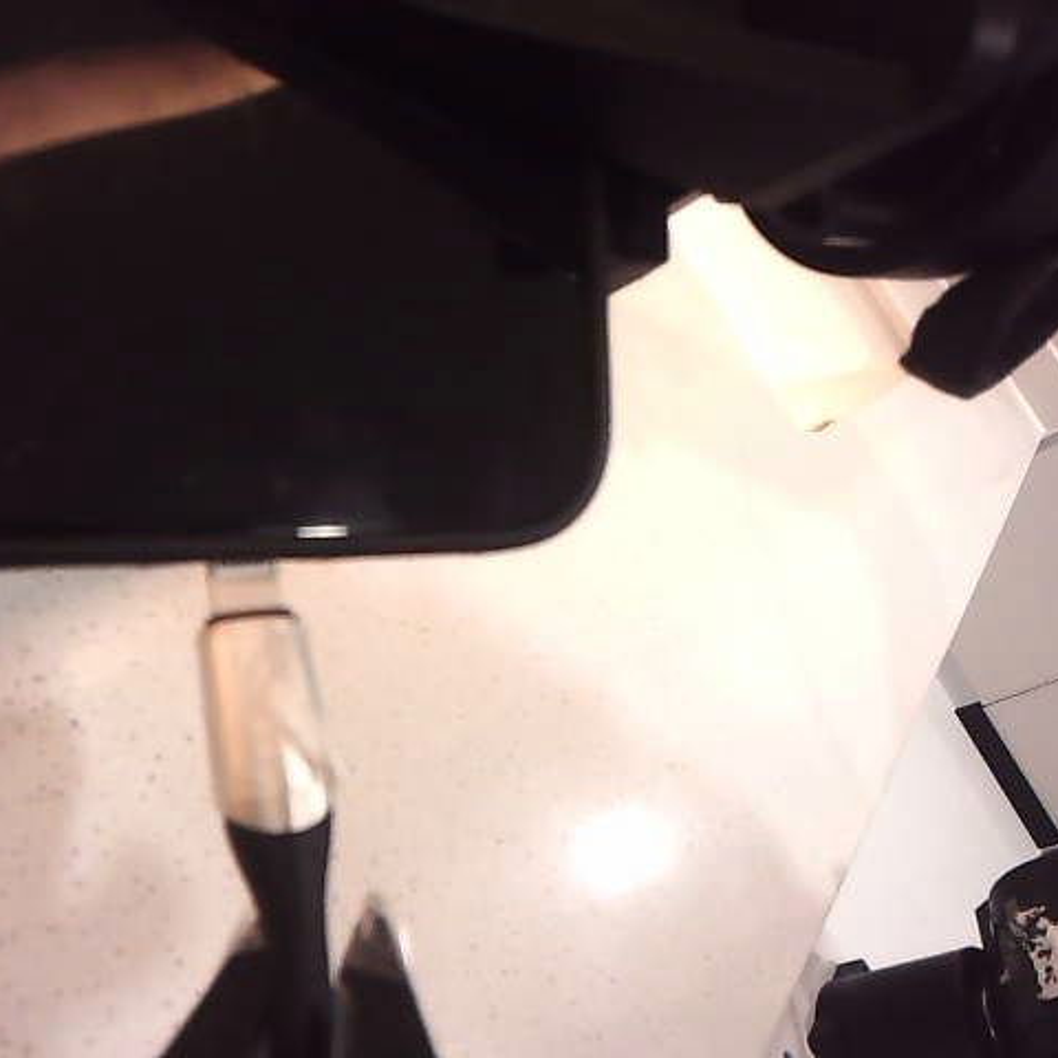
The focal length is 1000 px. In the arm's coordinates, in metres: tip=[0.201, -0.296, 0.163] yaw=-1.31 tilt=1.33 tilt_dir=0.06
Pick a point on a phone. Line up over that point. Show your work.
Phone: pixel (168, 309)
Spot straight below the gripper: below the picture
Offset right in the picture ≈ -0.039 m
Offset up in the picture ≈ 0.037 m
Picture right, in the arm's axes = (cos(yaw), sin(yaw)) = (cos(-1.31), sin(-1.31)) = (0.258, -0.966)
Picture up, in the arm's axes = (-sin(yaw), cos(yaw)) = (0.966, 0.258)
Move = offset right × picture right + offset up × picture up = -0.039 × (0.258, -0.966) + 0.037 × (0.966, 0.258) = (0.026, 0.047) m
New position = tip + move = (0.201, -0.296) + (0.026, 0.047) = (0.227, -0.249) m
Length of the move = √(0.026² + 0.047²) = 0.054 m
Lined up to begin with (within 0.02 m)? 0.054 ≥ 0.02, so no
